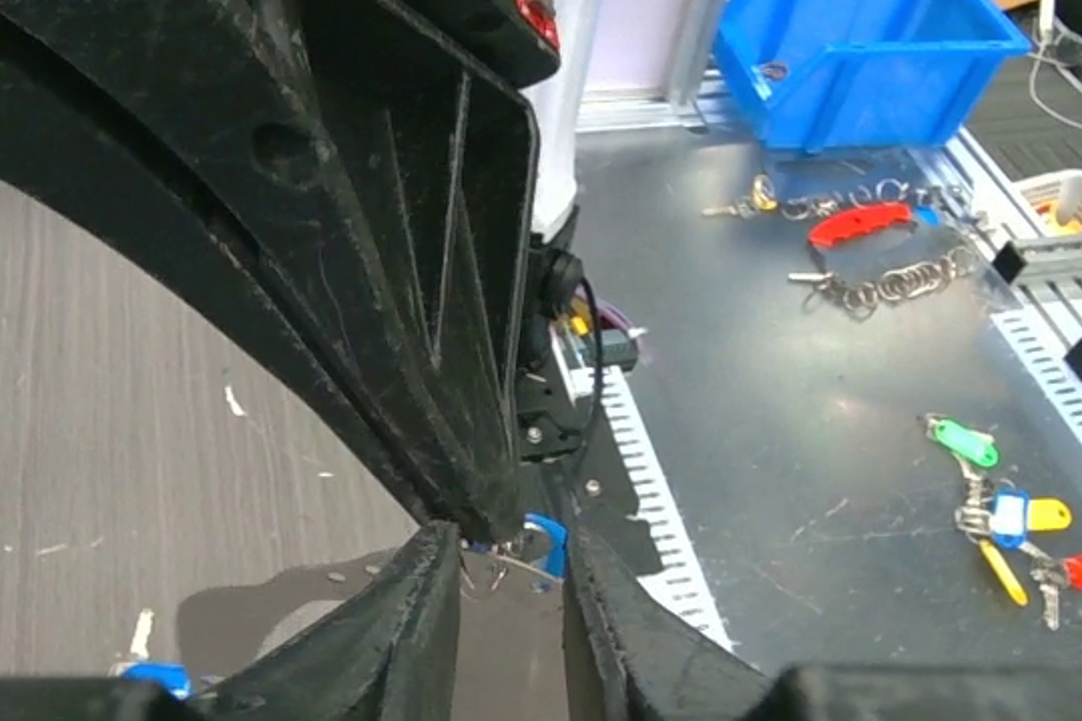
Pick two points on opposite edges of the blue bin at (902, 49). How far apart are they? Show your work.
True span ≈ 27.6 cm
Opposite edges: (715, 59), (1028, 46)
Span in the image = √((1028 − 715)² + (59 − 46)²) = 313 px
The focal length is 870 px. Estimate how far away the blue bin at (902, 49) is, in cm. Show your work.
Distance from the camera = focal length × true span ÷ span in the image = 870 × 27.6 ÷ 313 = 76.7 cm
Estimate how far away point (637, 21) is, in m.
0.799
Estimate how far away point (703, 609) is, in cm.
54.6
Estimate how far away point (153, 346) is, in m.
0.627
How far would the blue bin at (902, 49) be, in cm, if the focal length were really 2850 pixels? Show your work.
Distance from the camera = focal length × true span ÷ span in the image = 2850 × 27.6 ÷ 313 = 251.3 cm
